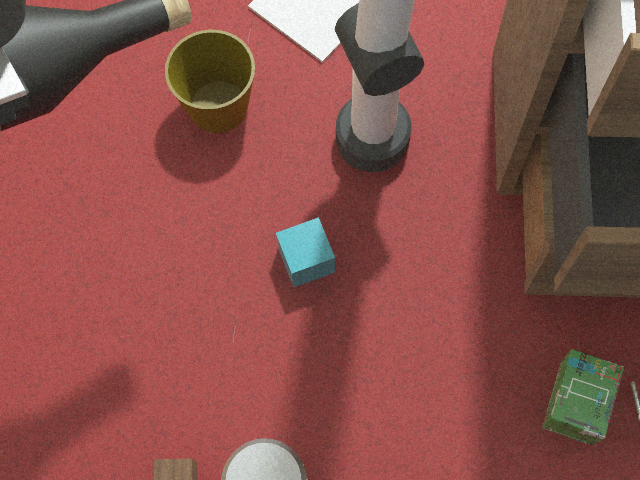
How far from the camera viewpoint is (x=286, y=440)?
3.048ft

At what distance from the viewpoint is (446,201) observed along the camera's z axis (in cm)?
100.6

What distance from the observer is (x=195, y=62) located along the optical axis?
3.336ft

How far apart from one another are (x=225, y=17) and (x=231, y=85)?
8.2 centimetres

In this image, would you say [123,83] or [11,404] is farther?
[123,83]

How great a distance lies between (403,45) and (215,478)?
0.407m

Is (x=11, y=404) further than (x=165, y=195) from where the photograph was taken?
No

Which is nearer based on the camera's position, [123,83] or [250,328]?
[250,328]

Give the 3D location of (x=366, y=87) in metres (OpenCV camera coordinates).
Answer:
(0.038, -0.124, 0.852)

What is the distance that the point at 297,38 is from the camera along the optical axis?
1065mm

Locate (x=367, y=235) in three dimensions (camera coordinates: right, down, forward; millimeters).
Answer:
(45, -4, 995)

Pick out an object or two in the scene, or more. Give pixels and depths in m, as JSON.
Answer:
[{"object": "box", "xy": [583, 397], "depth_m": 0.891}]

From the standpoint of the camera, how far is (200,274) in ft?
3.229

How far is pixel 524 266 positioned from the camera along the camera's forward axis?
982mm

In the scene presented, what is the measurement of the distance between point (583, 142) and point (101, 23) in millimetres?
351

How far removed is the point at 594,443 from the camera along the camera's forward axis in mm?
912

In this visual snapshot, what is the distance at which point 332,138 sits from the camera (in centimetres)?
103.1

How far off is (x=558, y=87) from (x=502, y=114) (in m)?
0.151
